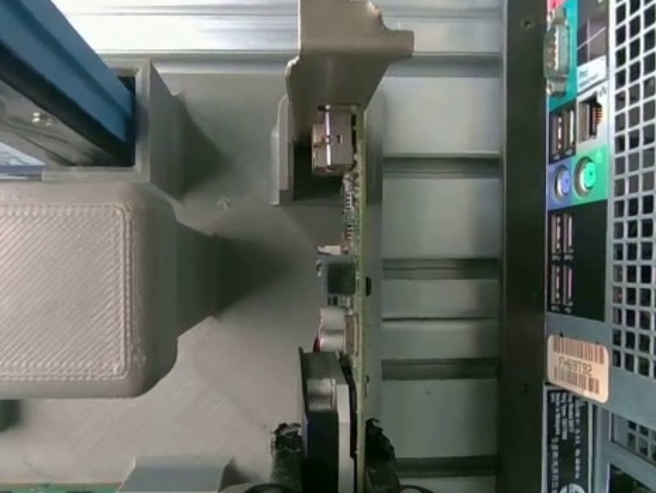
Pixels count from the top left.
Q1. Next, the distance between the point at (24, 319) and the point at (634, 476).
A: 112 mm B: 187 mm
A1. B: 187 mm

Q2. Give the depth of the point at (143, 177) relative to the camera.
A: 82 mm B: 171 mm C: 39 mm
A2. B: 171 mm

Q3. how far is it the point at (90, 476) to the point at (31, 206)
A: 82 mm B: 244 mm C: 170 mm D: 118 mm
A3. C: 170 mm

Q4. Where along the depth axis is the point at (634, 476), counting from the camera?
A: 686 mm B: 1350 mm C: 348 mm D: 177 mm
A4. D: 177 mm

